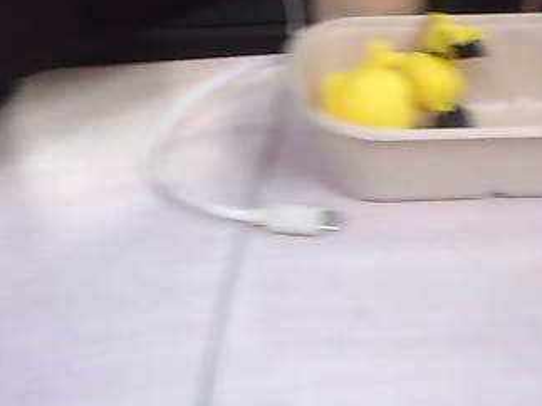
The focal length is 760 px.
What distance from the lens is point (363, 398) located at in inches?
10.20

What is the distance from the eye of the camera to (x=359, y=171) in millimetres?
323

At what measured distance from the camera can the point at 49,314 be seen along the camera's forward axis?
0.295 meters

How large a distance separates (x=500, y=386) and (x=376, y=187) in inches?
4.08

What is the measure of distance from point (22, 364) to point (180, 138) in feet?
0.475

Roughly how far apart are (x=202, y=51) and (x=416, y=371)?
0.828 ft

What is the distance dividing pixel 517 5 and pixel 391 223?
0.506 ft

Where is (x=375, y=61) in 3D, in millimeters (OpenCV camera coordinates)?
(45, -62, 328)

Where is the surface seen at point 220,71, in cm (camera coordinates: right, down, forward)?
(-2.9, -7.6, 43.8)

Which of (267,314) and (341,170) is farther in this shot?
(341,170)

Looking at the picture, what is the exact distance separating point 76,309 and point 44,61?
0.122m

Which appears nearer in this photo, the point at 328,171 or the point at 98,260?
the point at 98,260

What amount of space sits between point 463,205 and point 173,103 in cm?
16.7

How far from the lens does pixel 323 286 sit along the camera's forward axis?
0.301 meters

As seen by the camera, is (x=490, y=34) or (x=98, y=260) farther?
(x=490, y=34)

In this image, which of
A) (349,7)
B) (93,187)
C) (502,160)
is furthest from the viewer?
(349,7)

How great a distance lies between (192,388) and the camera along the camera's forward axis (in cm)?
26.6

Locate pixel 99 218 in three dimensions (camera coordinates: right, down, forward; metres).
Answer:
(-0.074, 0.007, 0.338)

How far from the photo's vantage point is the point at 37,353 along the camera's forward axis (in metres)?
0.281

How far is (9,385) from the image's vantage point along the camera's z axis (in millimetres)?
270

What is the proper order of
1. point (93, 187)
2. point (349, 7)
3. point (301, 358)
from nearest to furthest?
point (301, 358), point (93, 187), point (349, 7)

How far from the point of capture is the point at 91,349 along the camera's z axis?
281 mm

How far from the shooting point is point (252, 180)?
1.166 feet
